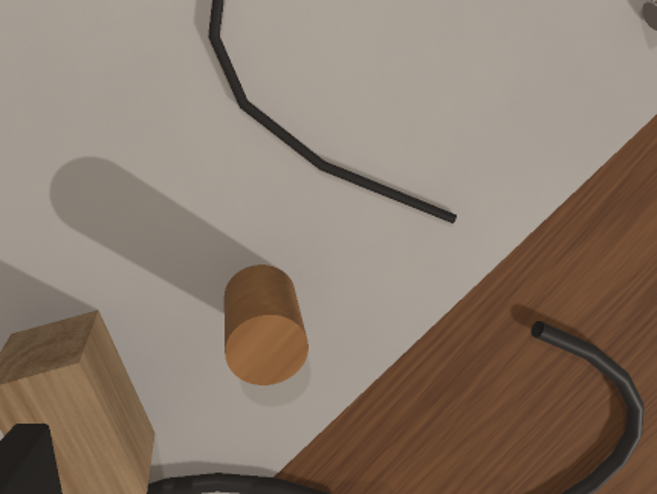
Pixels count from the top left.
* **the cylinder left or right of hand:** Left
* **jaw tip to the block distance:** 119 millimetres
* **the surface at column 139, row 358 L-R distance from jaws:** 74 millimetres to the left
* **jaw tips to the cylinder forward along the gripper's axis:** 80 millimetres
* **fingertip plane to the surface at column 139, row 358:** 108 millimetres
